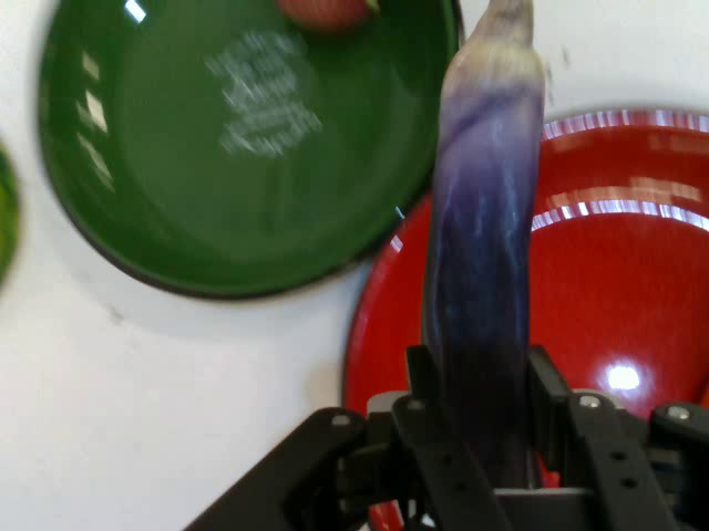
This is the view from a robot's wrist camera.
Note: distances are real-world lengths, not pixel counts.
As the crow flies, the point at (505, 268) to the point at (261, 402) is 216 mm.
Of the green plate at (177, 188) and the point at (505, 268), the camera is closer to the point at (505, 268).
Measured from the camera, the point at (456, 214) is 160 mm away.
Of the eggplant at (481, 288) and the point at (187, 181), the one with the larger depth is the point at (187, 181).
